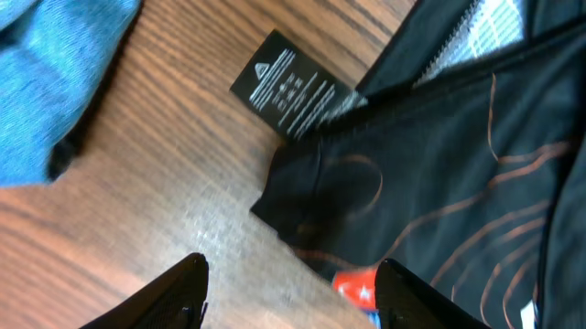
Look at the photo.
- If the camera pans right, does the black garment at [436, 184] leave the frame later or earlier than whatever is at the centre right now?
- Later.
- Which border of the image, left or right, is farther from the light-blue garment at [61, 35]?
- Right.
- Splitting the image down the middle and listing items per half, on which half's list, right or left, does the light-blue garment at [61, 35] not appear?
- Right.
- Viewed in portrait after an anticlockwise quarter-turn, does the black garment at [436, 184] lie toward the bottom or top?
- Top.
